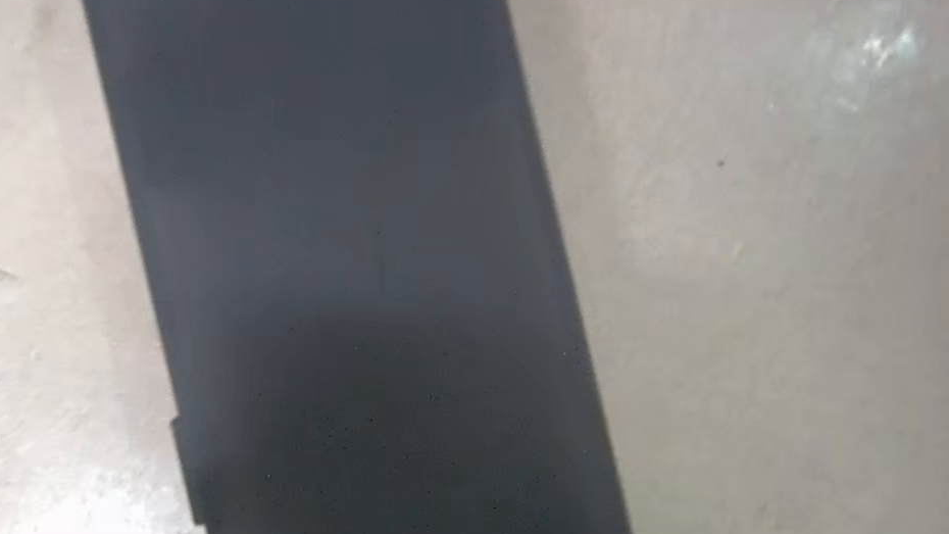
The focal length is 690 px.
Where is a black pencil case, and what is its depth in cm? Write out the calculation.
Position in the image: (362, 318)
Edge pixels: (174, 421), (582, 325)
Size in the image = √((582 - 174)² + (421 - 325)²) = 419 px
Actual size ≈ 7.1 cm
Depth = focal length · actual size / size in the image = 690 · 7.1 / 419 = 11.7 cm
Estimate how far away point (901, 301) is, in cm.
13.4
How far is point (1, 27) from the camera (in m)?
0.14
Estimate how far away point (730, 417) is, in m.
0.14
